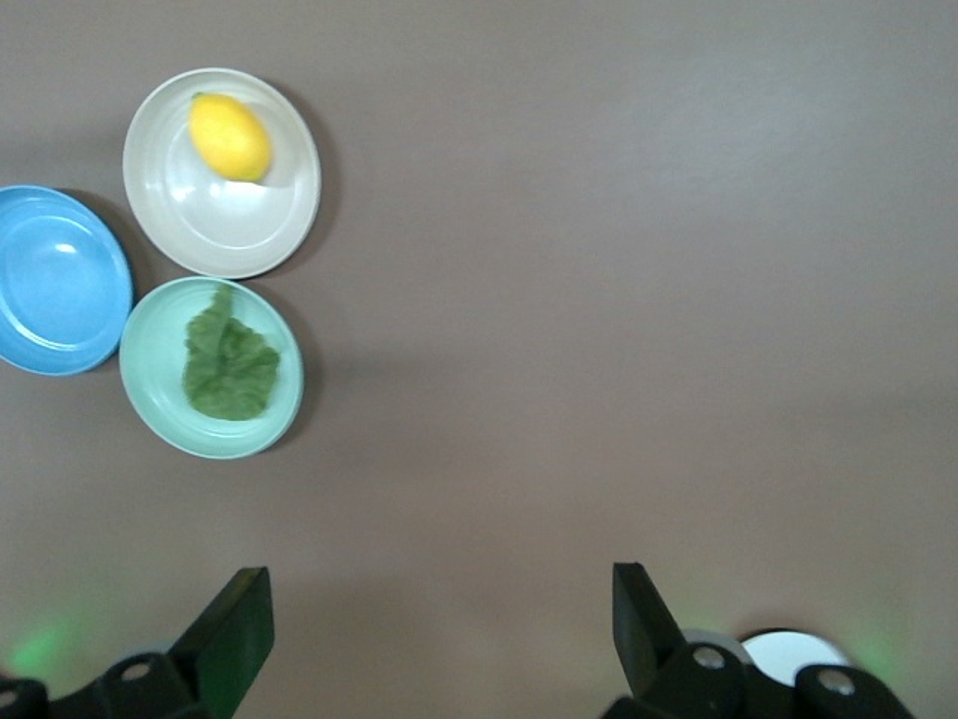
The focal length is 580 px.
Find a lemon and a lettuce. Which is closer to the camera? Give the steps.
Lemon: pixel (229, 138), depth ~ 51.6 cm
Lettuce: pixel (229, 367), depth ~ 60.7 cm
Compare the depths: 51.6 < 60.7
Answer: lemon
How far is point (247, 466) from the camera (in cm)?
65.3
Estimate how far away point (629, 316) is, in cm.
58.5
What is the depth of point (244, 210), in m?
0.581
